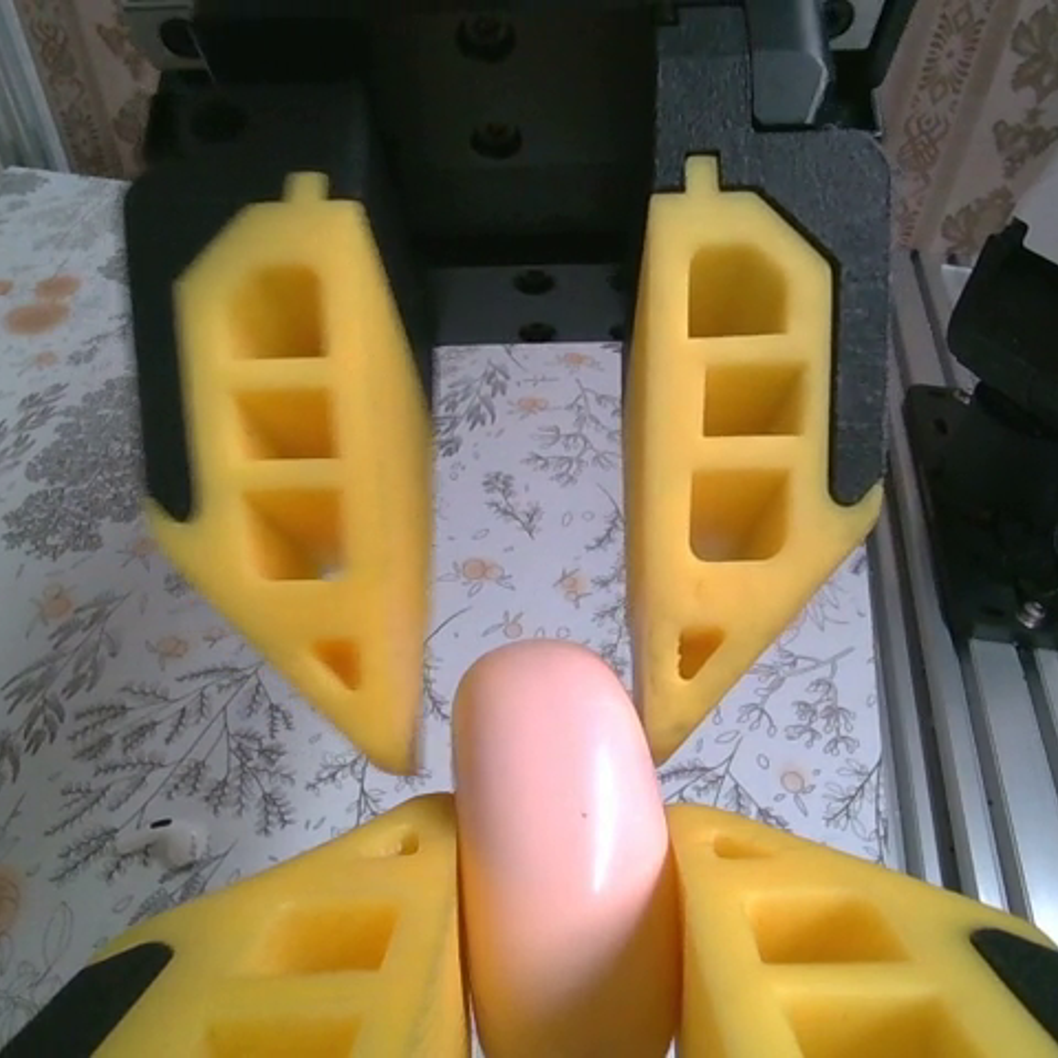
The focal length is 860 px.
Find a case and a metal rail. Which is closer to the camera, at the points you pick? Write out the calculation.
Case: pixel (567, 904), depth: about 7.2 cm
Metal rail: pixel (1010, 730), depth: about 37.0 cm
Depths: 7.2 < 37.0
Closer to the camera: case
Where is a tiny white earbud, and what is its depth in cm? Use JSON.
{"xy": [168, 838], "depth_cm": 30.4}
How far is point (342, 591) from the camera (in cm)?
9.5
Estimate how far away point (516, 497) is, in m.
0.457
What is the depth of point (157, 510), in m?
0.094
